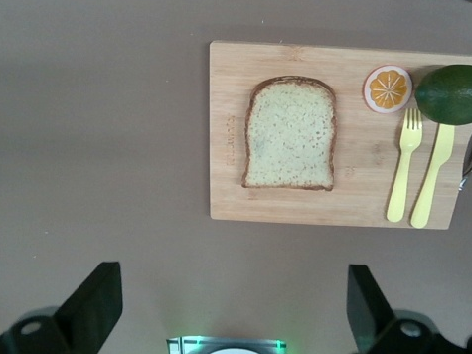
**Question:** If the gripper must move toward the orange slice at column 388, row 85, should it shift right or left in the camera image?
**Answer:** right

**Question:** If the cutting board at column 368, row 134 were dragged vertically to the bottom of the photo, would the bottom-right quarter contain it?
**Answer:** yes

